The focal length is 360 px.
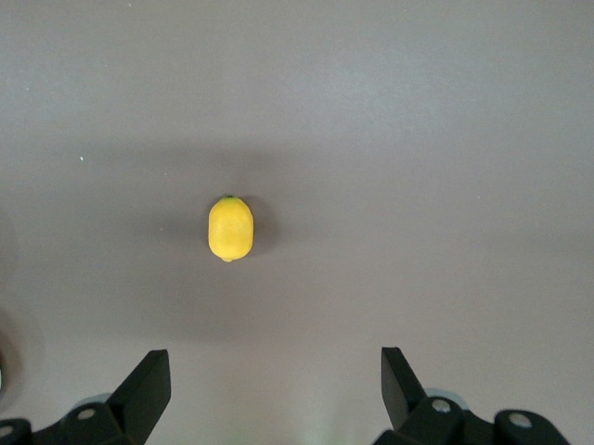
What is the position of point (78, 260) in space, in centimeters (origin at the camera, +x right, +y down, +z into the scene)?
(-34.2, 5.7, 55.2)

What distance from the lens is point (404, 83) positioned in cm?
47.0

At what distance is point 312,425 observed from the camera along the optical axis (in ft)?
2.07

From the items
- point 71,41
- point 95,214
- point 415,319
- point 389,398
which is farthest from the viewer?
point 415,319

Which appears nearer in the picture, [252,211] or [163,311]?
[252,211]

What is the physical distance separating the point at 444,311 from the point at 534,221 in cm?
18.6

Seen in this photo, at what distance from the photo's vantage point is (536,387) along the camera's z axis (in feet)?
1.95

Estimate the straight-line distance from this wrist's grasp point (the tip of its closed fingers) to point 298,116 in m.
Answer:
0.38

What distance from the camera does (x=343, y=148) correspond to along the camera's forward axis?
49.5 cm

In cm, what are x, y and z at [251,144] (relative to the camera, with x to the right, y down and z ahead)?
(-6.5, -11.0, 49.6)

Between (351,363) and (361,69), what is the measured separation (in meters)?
0.45

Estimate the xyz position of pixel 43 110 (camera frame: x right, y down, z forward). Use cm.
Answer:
(-35.3, -15.6, 49.0)

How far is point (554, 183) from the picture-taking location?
0.50 m

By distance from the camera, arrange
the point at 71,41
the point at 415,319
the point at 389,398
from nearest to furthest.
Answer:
the point at 389,398, the point at 71,41, the point at 415,319

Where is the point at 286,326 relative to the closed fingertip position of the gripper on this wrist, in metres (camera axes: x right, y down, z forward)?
(-0.010, 0.105, 0.411)

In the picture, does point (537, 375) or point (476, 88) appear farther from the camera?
point (537, 375)

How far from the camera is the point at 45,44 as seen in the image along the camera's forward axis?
0.47m

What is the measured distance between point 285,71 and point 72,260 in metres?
0.43

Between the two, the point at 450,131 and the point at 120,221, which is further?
the point at 120,221

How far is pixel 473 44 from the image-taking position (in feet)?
1.49

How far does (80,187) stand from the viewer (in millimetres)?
519

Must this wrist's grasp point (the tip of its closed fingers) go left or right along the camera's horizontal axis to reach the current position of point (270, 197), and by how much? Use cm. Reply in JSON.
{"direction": "left", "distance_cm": 3.1}

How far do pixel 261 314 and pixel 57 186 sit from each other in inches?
14.09

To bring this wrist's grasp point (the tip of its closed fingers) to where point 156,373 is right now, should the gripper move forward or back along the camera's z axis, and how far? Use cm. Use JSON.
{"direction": "back", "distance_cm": 2.8}

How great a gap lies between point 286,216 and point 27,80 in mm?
395

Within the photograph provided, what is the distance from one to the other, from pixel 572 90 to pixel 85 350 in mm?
825

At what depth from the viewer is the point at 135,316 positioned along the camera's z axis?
1.889 feet
